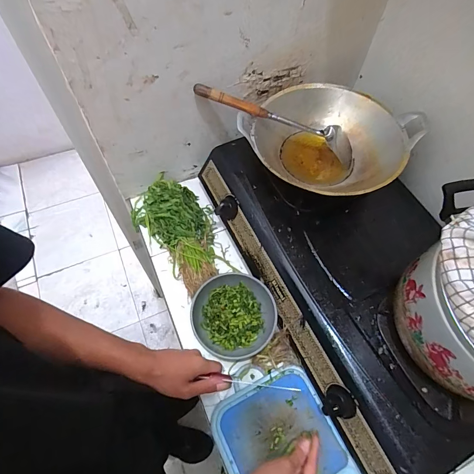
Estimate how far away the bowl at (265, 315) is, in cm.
60.9
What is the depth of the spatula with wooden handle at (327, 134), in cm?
62.0
